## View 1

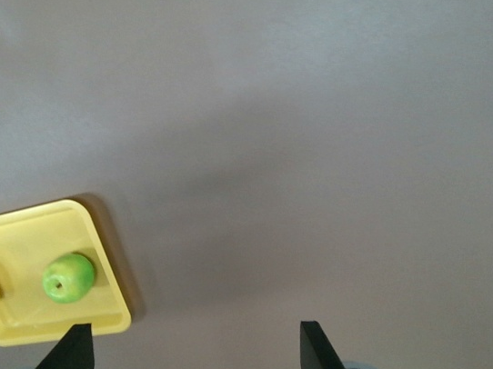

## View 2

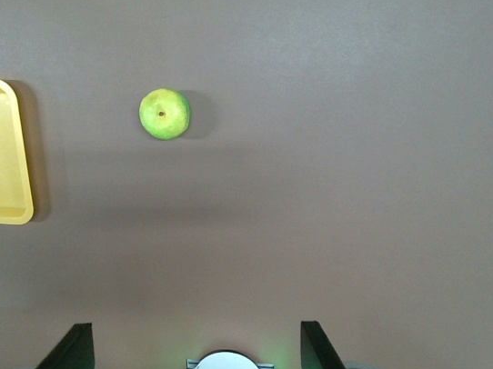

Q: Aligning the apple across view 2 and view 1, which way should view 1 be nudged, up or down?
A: up
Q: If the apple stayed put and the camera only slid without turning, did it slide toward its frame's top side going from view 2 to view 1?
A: yes
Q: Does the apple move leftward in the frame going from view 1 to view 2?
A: no
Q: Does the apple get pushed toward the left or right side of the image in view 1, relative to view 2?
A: left
